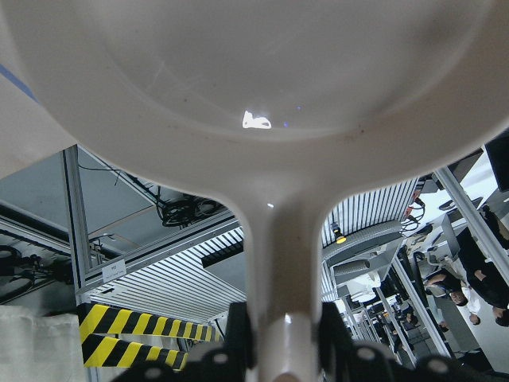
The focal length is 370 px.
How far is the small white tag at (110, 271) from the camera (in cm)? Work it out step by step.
Real size ≈ 8.0 cm
Edges: (102, 275), (125, 266)
Apparent size = √((125 − 102)² + (275 − 266)²) = 25 px
Distance = focal length × real size ÷ apparent size = 370 × 8.0 ÷ 25 = 118.4 cm
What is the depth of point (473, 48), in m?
0.16
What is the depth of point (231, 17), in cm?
17.8
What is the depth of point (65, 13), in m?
0.16
